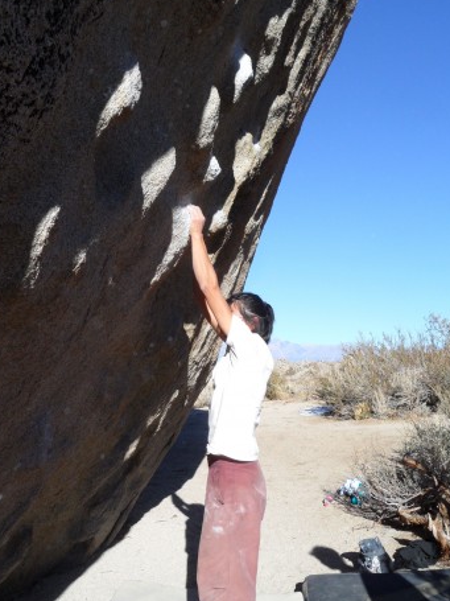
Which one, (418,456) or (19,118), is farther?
(418,456)

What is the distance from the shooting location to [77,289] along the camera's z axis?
5.89 feet

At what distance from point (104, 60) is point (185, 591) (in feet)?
9.78

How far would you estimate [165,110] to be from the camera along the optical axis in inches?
74.6

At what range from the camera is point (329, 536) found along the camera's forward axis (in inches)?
183

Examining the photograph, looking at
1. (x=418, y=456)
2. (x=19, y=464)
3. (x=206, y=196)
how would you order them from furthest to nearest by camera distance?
(x=418, y=456) → (x=206, y=196) → (x=19, y=464)

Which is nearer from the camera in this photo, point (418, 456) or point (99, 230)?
point (99, 230)

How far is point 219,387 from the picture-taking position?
2.62 metres

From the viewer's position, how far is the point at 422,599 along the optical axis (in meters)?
3.04

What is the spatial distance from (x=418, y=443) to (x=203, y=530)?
11.1 feet

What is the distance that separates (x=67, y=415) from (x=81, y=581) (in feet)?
6.36

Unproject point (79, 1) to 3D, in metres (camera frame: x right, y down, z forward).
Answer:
(-0.32, -0.65, 1.34)

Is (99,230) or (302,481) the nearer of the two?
(99,230)

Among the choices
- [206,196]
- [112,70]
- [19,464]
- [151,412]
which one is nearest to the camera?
[112,70]

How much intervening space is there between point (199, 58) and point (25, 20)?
85 centimetres

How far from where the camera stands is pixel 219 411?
102 inches

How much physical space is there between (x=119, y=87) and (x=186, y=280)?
1364 mm

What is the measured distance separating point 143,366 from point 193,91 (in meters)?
1.29

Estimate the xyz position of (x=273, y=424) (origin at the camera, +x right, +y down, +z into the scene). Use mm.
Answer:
(744, 1894, 9246)

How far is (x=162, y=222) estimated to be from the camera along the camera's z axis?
86.0 inches

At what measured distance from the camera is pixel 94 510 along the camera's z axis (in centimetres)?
342

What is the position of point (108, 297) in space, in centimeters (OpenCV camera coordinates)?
(-40, -1, 206)

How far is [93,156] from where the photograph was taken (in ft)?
5.28
